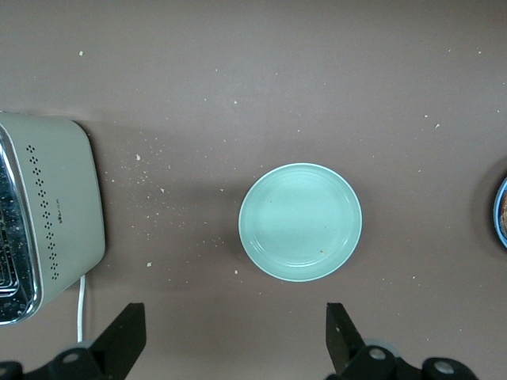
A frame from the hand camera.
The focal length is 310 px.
Q1. Left or right: which way must the jaws travel to line up with the plate seen at (302, 218)? Answer in JSON.
A1. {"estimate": "right"}

Q2. How far is the plate seen at (302, 218) in front of your fingers, counting only the gripper's forward direction (inches)? Answer in JSON.
A2. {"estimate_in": 13.7}

